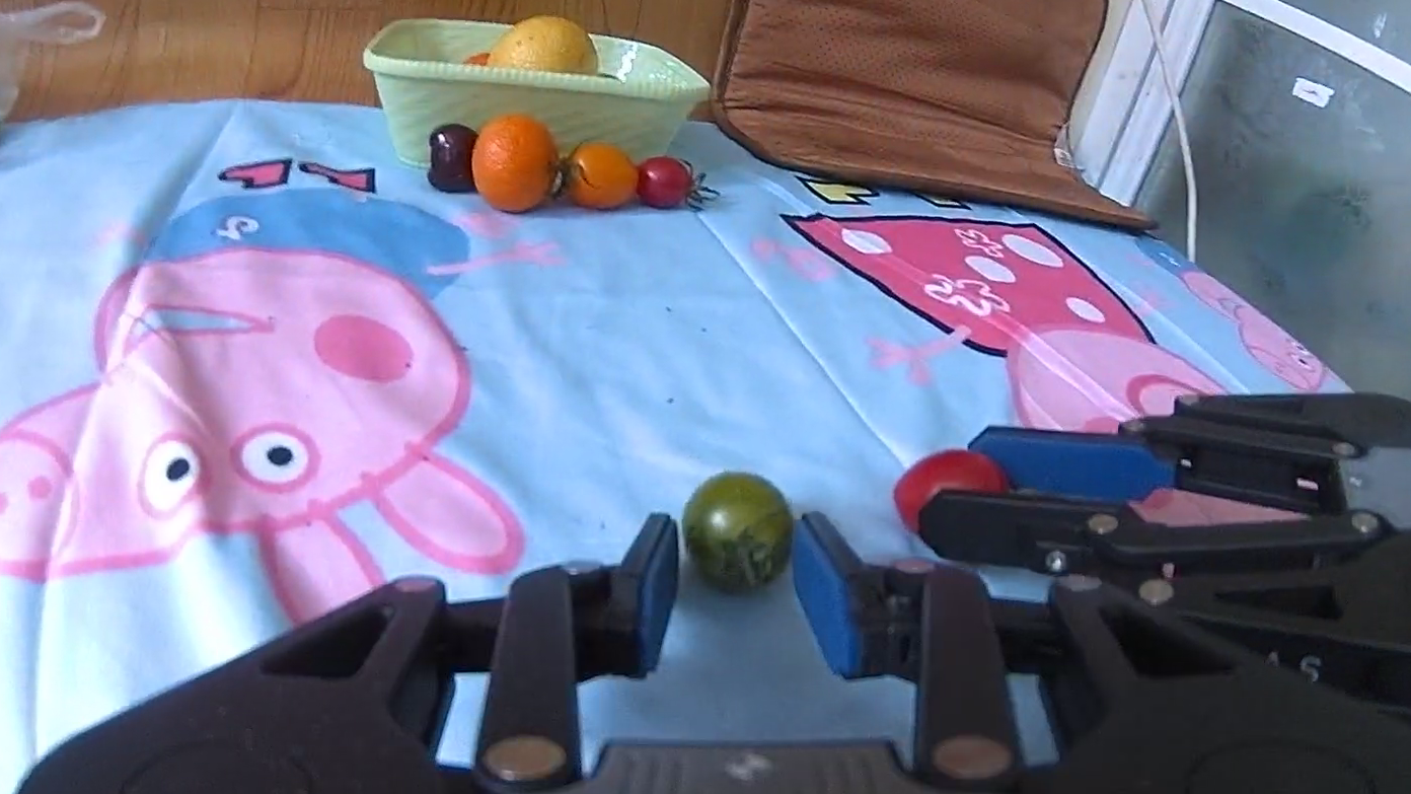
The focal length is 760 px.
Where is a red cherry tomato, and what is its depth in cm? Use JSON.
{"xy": [666, 179], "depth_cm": 33.7}
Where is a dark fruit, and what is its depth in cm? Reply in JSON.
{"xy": [451, 154], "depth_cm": 30.0}
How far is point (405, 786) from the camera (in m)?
0.052
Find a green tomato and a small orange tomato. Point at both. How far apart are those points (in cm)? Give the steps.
Green tomato: pixel (737, 532), depth ≈ 15.4 cm
Small orange tomato: pixel (603, 174), depth ≈ 31.3 cm
Difference in the image plane ≈ 12.9 cm
Depth difference = 31.3 − 15.4 = 15.9 cm
Total distance = √(difference in the image plane² + depth difference²) = √(12.9² + 15.9²) = 20.5 cm
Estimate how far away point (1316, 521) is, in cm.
12.5
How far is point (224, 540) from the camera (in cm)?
13.2
